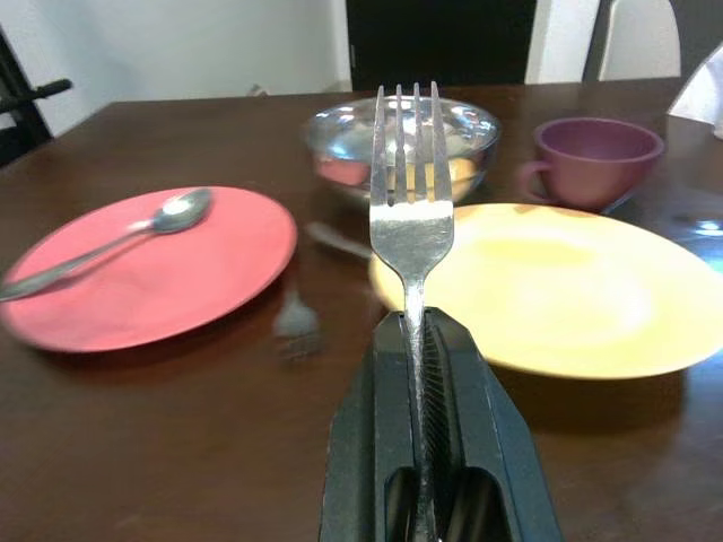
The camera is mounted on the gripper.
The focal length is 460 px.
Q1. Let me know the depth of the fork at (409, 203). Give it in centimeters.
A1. 12.7 centimeters

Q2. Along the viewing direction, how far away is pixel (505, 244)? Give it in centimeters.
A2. 35.2 centimeters

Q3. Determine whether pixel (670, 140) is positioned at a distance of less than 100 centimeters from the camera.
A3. yes

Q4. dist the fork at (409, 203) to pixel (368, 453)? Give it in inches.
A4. 3.0 inches

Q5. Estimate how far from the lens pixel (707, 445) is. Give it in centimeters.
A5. 21.7 centimeters

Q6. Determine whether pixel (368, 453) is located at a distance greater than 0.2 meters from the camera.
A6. no

